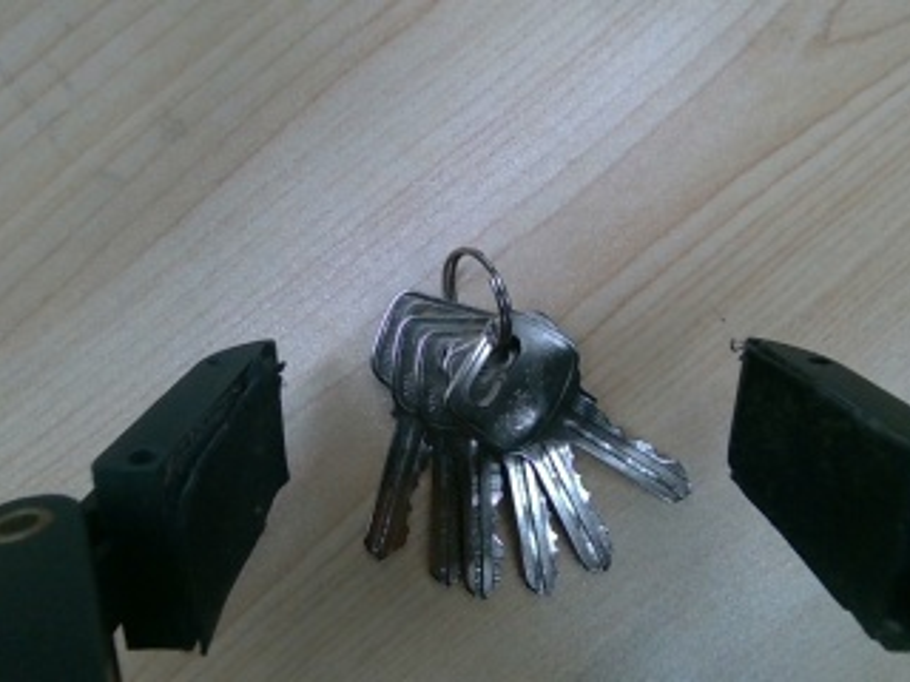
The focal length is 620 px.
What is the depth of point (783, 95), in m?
0.125
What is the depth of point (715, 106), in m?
0.125
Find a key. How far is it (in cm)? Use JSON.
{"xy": [538, 547], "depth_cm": 11.9}
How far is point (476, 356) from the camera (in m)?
0.117
